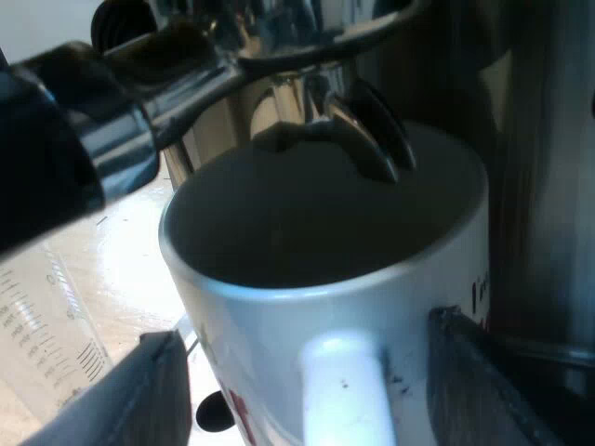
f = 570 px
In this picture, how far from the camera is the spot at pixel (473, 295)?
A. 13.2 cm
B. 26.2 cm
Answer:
A
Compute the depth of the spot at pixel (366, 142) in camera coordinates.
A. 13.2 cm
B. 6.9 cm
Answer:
A
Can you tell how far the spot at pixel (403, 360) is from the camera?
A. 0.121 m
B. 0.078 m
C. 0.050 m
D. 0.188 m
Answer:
A
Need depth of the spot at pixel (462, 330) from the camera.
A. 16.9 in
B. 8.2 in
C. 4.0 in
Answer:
C
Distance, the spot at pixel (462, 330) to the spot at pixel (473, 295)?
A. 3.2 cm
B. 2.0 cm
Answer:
A
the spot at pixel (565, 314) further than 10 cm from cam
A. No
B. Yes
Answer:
B
